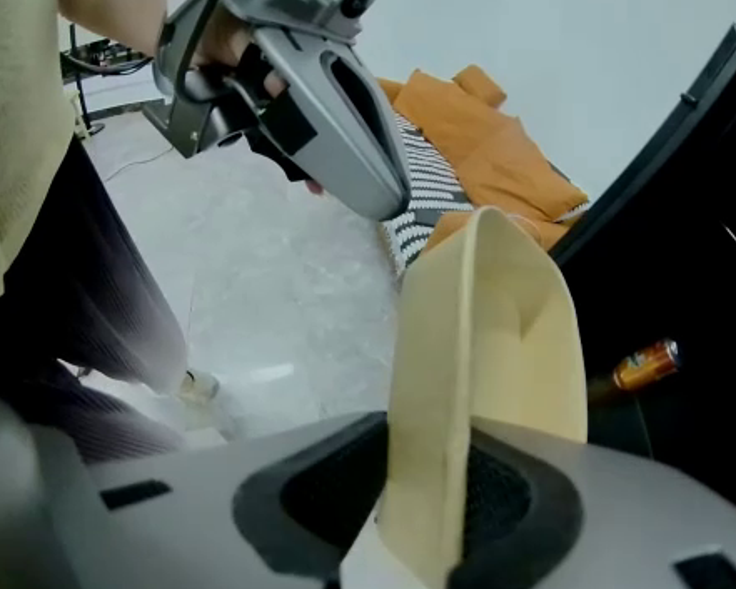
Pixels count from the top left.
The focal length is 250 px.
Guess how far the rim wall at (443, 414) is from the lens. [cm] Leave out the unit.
8.5
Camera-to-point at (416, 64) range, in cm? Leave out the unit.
138.3
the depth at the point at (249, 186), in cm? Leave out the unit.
123.6
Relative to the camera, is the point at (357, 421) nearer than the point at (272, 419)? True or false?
true
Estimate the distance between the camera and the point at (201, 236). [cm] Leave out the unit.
99.7
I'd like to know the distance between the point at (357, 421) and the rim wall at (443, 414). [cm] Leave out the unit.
3.8
